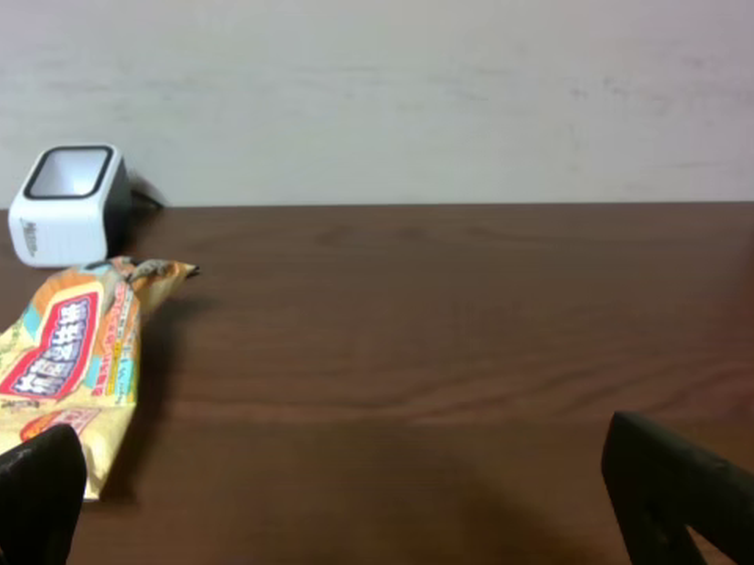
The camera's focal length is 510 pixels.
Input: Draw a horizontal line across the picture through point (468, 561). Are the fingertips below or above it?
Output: above
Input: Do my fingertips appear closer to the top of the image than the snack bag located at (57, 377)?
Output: no
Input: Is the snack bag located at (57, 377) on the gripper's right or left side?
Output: left
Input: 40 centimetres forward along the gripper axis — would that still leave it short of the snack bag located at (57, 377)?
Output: no
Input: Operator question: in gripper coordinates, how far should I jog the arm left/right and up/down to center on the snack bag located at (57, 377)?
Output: left 16.8 centimetres; down 10.9 centimetres
